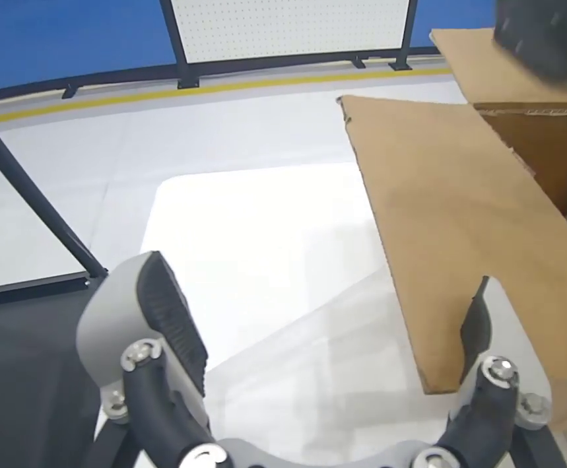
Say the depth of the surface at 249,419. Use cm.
around 25.2 centimeters

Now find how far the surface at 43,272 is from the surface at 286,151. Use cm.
around 111.5 centimeters

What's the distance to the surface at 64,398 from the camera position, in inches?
around 18.7 inches

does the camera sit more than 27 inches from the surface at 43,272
yes

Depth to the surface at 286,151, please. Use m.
around 1.612 meters

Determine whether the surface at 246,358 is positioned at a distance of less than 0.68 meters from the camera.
yes

